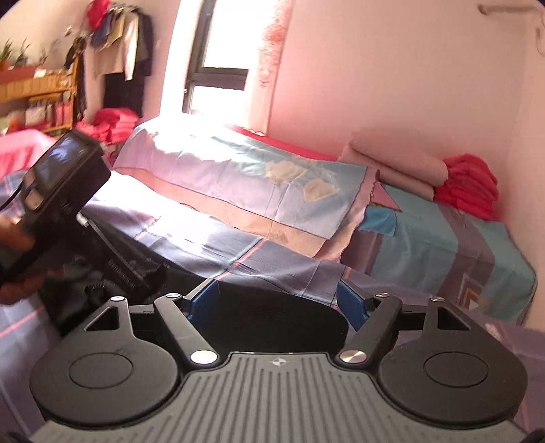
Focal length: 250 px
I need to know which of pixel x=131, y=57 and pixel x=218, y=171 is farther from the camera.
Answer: pixel x=131, y=57
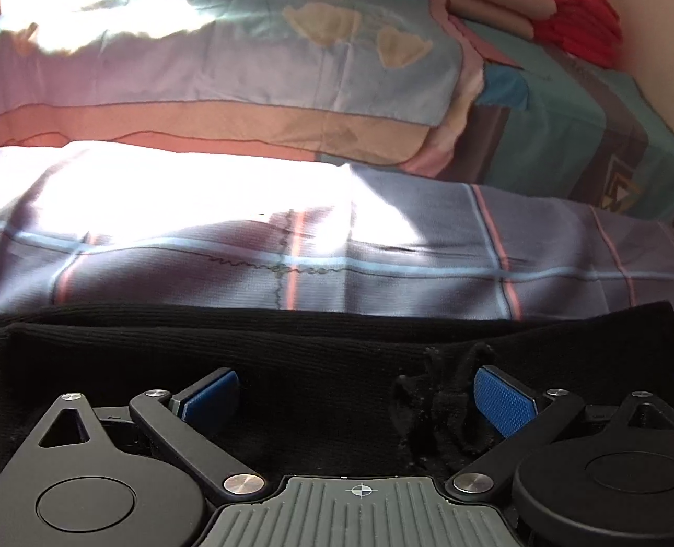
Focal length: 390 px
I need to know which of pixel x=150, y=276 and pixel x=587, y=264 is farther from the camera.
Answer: pixel x=587, y=264
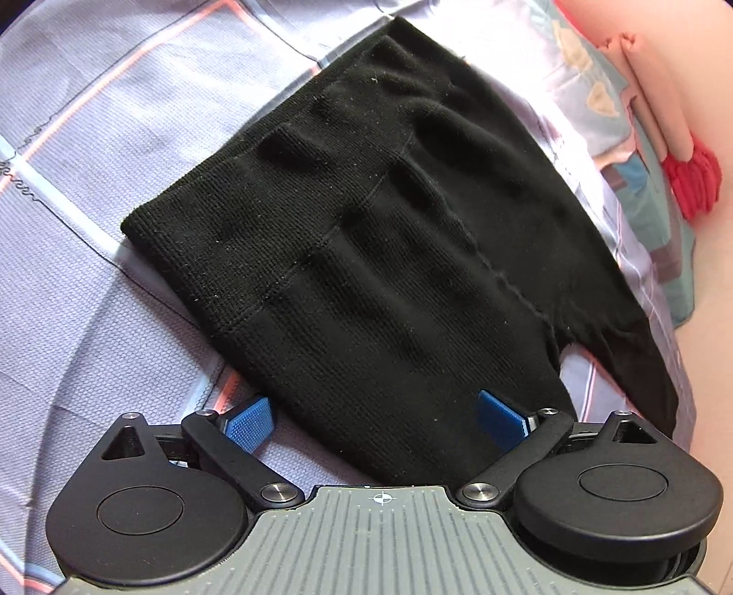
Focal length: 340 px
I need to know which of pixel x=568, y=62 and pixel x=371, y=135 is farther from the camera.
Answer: pixel x=568, y=62
